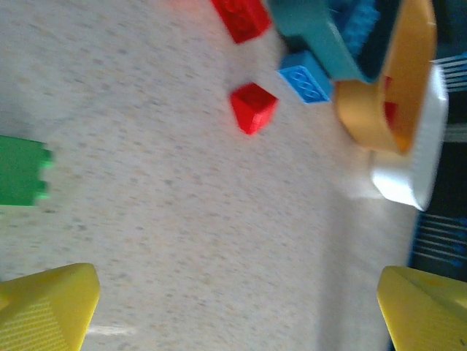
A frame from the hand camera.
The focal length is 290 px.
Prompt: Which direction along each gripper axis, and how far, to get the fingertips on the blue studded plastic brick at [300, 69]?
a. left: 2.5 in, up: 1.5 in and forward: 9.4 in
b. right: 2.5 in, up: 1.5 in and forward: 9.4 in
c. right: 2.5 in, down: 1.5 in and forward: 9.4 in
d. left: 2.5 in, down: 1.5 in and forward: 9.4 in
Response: b.

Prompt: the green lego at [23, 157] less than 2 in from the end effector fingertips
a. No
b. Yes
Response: a.

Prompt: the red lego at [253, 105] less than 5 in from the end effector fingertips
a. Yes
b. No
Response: b.

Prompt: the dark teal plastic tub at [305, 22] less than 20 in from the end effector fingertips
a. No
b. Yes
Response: b.

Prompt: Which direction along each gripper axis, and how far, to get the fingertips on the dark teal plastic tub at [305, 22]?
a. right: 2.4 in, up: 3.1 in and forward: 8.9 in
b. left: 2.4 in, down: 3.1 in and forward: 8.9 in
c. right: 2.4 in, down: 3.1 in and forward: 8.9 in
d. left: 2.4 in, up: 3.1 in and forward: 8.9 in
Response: a.

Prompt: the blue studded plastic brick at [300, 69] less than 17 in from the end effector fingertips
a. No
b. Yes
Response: b.

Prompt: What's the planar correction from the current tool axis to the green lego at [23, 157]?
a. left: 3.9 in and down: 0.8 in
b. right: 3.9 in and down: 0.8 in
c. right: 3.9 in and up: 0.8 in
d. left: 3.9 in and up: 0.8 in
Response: d.

